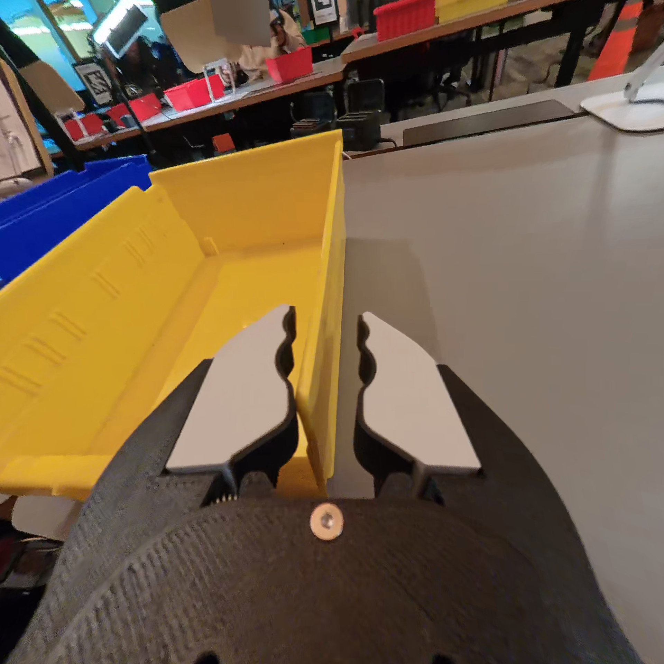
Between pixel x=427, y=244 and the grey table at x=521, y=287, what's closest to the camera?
The grey table at x=521, y=287 is in front.
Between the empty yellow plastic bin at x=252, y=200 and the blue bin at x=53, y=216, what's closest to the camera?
The empty yellow plastic bin is in front.
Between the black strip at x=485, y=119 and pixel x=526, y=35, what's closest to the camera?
The black strip at x=485, y=119 is in front.
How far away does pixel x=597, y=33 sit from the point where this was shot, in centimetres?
It's roughly 346.2 cm from the lens.
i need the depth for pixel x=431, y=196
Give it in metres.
It's about 0.355 m away.
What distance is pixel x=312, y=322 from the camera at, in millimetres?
Close to 115 mm.
